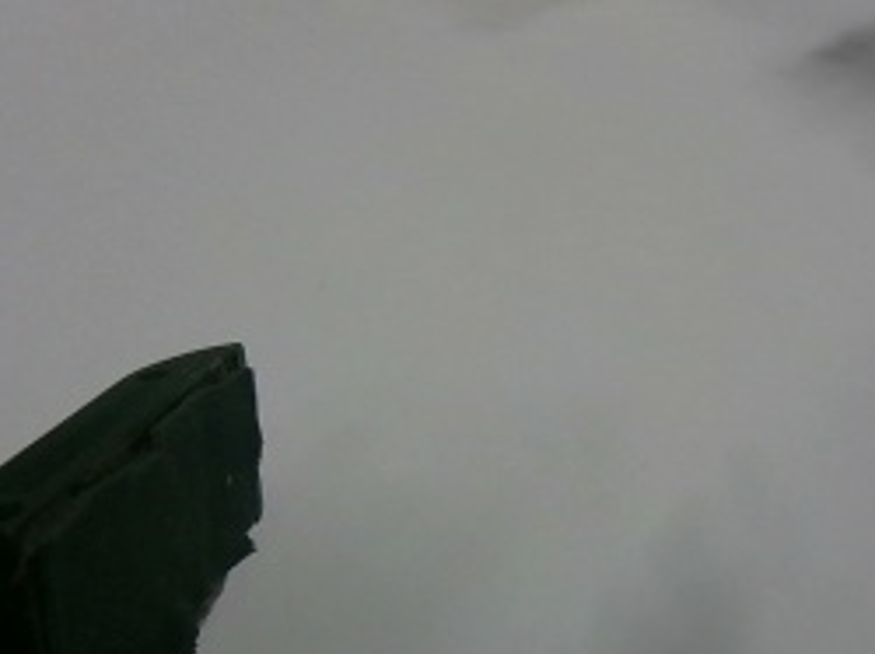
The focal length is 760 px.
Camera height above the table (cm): 14
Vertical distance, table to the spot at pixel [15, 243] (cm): 0
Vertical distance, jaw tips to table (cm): 6
